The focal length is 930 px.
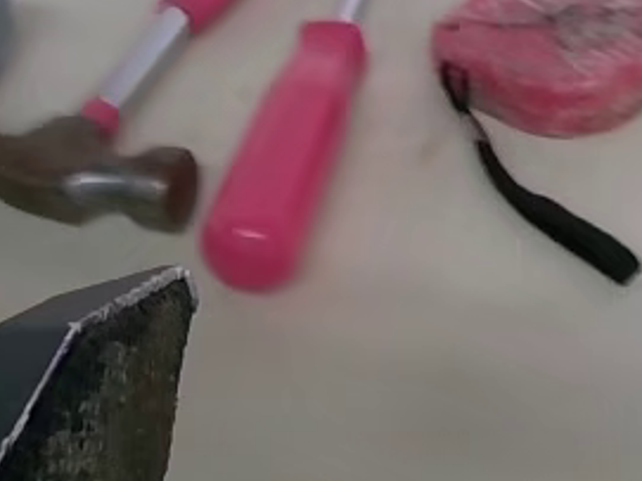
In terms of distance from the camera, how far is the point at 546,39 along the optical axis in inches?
9.31

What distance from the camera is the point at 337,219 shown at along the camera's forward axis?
0.222 metres

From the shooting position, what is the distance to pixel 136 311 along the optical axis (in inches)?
3.46

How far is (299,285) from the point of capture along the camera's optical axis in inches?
8.19

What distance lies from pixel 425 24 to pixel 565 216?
0.096 m

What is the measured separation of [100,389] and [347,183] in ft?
0.516

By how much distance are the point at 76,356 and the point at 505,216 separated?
0.513ft

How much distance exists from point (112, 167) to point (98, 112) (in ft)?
0.096

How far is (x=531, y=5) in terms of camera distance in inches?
9.79

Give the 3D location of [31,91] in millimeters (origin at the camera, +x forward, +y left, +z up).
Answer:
(274, 81, 42)

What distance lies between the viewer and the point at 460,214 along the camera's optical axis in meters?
0.219

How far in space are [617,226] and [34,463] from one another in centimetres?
16.9

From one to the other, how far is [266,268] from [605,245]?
2.94 inches

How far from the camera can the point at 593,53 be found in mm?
231

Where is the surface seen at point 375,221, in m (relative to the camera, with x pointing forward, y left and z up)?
(0.220, -0.013, 0.004)

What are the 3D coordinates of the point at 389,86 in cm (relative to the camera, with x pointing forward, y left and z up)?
(25.9, -1.9, 4.3)

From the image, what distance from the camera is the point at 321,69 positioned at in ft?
0.793

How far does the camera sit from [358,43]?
0.832 feet
